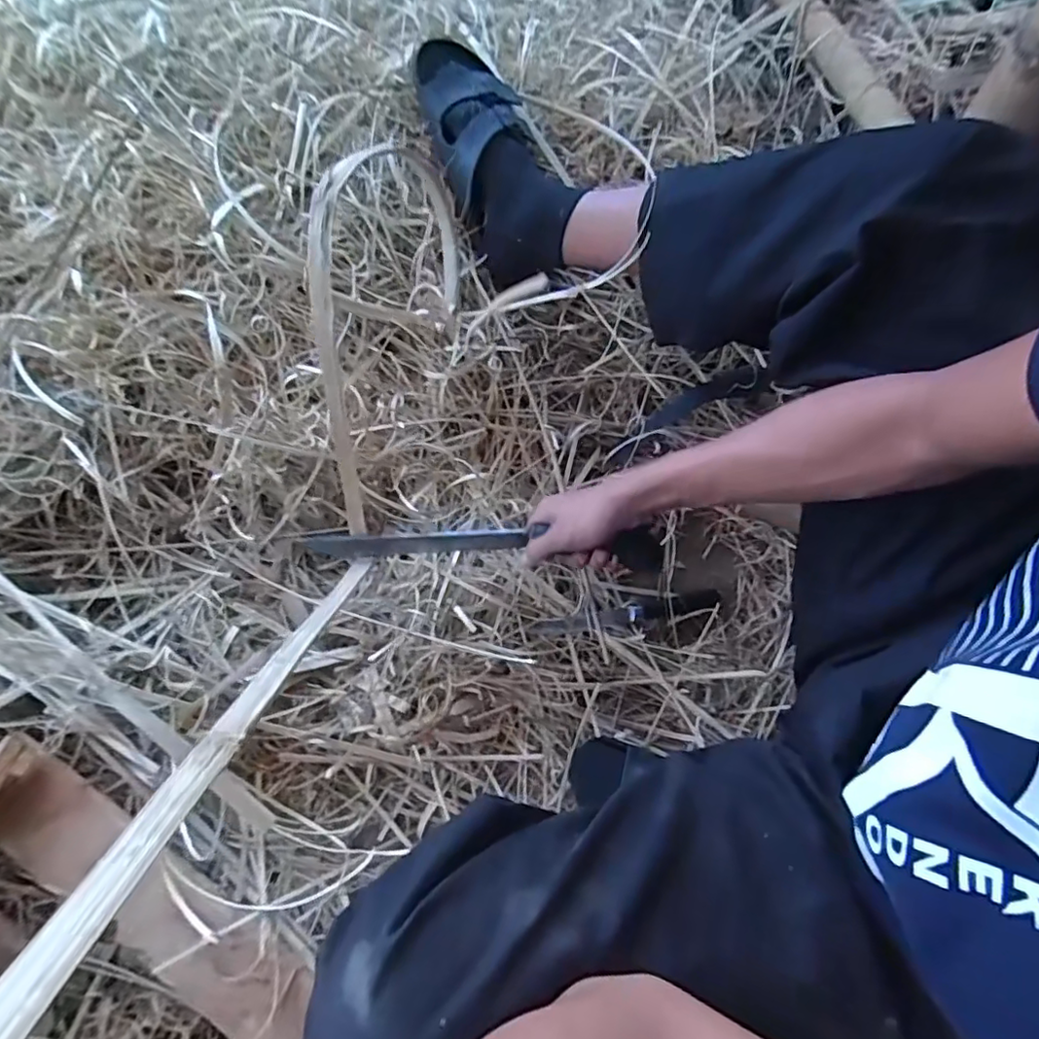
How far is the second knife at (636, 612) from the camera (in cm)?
65.3
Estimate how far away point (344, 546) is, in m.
0.591
